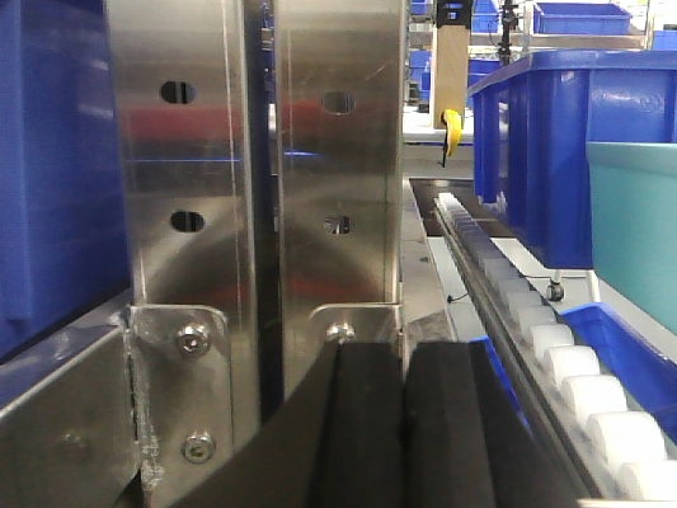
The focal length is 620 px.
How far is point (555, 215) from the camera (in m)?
0.50
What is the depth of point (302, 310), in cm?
26.0
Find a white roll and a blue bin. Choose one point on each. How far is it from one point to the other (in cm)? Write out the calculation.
White roll: pixel (625, 437), depth ≈ 27.1 cm
Blue bin: pixel (64, 247), depth ≈ 26.8 cm
Gap across the image ≈ 25.3 cm
Depth gap = 27.1 − 26.8 = 0.3 cm
Straight-line distance = √(gap across the image² + depth gap²) = √(25.3² + 0.3²) = 25.3 cm
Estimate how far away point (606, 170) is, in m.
0.45
